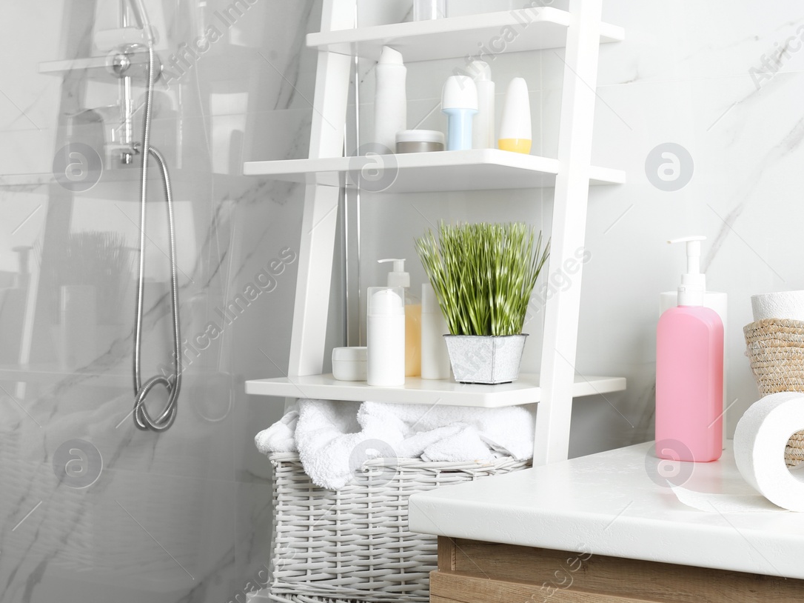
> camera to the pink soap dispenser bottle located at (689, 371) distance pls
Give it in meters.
1.58 metres
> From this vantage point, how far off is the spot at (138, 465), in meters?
1.80 metres
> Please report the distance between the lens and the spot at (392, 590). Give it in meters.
1.65 metres
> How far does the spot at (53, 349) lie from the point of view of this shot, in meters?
1.76 metres
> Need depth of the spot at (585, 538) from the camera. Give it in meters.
1.35 metres
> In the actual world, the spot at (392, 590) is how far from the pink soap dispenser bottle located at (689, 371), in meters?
0.41 metres
